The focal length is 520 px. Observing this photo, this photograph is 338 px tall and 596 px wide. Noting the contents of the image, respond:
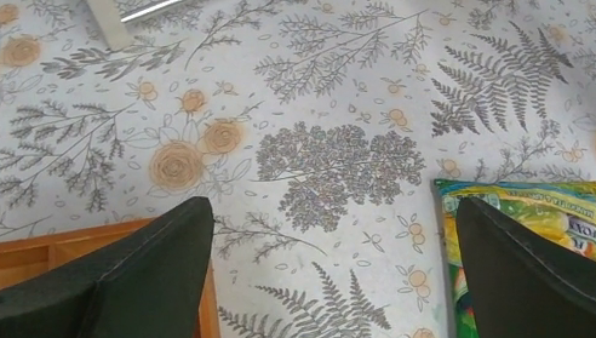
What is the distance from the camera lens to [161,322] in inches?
4.29

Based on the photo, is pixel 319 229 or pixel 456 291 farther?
pixel 319 229

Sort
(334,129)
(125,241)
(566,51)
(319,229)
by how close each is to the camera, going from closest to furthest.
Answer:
(125,241), (319,229), (334,129), (566,51)

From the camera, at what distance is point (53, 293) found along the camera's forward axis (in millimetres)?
81

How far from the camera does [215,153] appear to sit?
407 millimetres

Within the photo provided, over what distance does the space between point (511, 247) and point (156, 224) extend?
0.252 ft

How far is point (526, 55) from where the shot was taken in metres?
0.45

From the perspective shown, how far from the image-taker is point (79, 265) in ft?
0.32

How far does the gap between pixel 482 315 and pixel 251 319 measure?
10.50 inches

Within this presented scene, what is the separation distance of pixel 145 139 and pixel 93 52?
9.0 centimetres

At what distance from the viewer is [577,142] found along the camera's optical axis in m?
0.42

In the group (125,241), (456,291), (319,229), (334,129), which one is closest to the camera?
(125,241)

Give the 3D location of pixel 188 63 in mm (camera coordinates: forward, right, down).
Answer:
(431, -89, -87)

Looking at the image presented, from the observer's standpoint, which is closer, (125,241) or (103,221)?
(125,241)

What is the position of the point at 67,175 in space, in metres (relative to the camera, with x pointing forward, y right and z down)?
(0.397, -0.168, 0.004)

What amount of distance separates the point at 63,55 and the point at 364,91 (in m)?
0.24

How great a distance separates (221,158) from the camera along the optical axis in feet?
1.33

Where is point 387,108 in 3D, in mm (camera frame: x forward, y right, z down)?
(426, 74, -50)

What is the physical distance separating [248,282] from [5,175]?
0.635ft

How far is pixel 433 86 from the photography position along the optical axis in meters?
0.43

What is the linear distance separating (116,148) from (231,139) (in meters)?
0.09

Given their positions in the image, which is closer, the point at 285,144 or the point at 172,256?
the point at 172,256

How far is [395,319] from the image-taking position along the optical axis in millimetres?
372
